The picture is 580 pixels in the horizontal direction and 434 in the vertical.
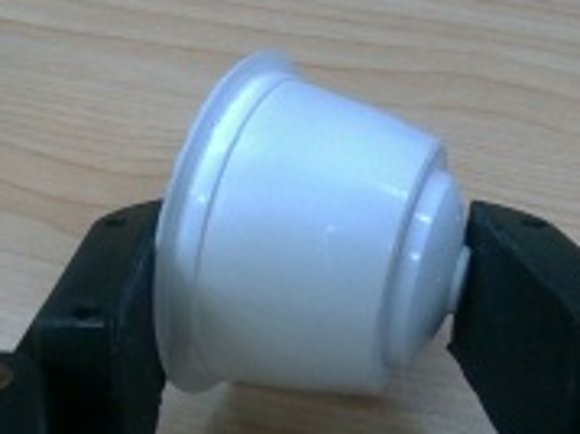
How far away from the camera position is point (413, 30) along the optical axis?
7.48 inches

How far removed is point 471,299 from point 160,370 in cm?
4.2

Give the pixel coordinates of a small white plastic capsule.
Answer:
(306, 244)

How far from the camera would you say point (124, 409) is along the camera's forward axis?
0.232 feet

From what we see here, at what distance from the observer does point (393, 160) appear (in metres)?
0.086

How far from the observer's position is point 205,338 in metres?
0.085

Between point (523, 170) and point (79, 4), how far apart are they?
122mm

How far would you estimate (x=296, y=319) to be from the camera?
0.082 meters

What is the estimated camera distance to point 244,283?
0.267 ft

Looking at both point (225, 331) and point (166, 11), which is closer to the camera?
point (225, 331)

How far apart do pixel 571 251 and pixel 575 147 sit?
89mm

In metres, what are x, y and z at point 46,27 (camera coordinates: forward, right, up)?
(0.181, -0.064, 0.050)

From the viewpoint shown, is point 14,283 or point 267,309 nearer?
point 267,309

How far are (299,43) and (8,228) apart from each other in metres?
0.088

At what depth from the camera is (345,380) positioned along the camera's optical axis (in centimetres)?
8.6

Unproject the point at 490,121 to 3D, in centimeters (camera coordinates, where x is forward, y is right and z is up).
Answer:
(17.0, 4.7, 2.2)

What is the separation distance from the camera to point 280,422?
0.387 ft

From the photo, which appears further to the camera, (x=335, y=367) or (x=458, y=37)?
(x=458, y=37)
